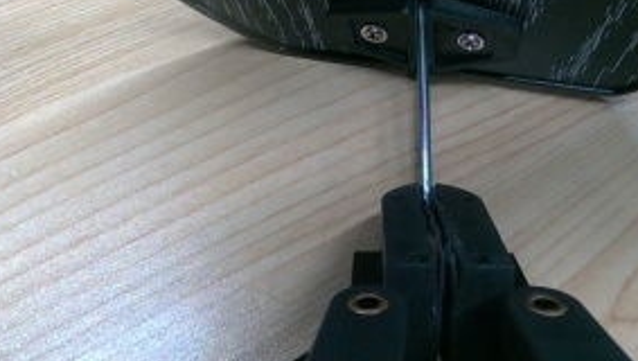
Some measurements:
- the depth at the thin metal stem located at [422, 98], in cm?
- 10.4 cm
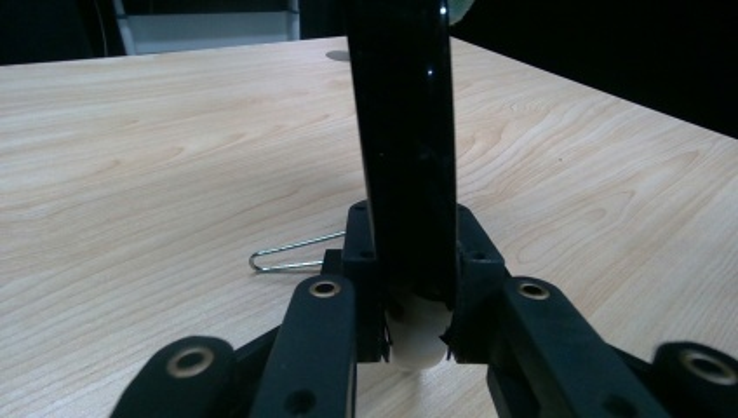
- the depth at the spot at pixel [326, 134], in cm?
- 33.1 cm
